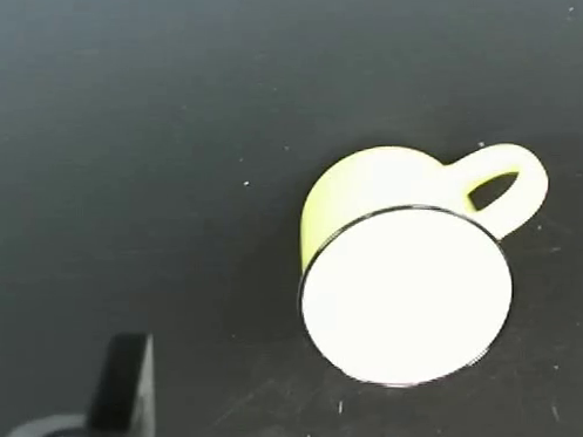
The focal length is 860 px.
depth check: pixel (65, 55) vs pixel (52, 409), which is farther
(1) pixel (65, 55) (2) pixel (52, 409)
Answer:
2
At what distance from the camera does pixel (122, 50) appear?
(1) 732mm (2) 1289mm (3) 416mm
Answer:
3
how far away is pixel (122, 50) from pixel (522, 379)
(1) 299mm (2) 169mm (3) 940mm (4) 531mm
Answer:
1
